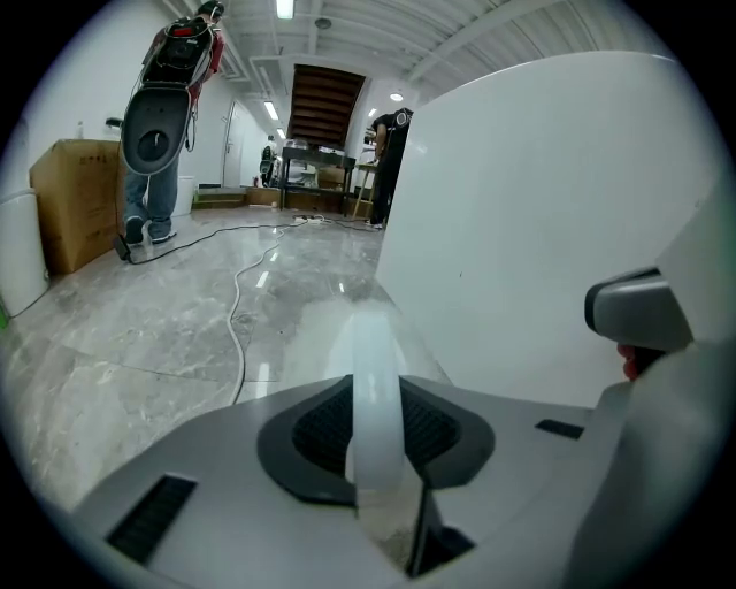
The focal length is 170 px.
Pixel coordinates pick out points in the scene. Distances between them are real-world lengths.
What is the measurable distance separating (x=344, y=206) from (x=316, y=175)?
65.0 centimetres

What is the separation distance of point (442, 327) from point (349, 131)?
4.65 meters

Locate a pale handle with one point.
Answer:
(374, 396)

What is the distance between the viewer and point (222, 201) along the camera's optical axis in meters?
1.81

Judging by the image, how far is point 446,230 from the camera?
0.998ft

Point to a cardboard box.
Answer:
[75,203]

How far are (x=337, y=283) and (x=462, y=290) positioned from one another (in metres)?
0.36

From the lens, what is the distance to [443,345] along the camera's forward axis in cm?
30.9

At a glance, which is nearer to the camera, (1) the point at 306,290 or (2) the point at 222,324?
(2) the point at 222,324

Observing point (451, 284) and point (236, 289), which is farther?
point (236, 289)

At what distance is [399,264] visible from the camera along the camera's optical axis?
0.47 metres

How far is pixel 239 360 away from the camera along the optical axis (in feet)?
0.76

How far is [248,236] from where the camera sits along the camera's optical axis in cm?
82.1

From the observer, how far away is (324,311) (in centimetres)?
39.7

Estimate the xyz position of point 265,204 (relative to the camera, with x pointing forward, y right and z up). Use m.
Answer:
(2.346, -1.655, 1.407)

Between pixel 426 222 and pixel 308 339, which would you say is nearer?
pixel 308 339

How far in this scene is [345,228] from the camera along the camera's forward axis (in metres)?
1.47

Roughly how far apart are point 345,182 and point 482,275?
2840 millimetres

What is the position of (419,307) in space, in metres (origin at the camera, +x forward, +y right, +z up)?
(0.386, 0.114, -0.035)
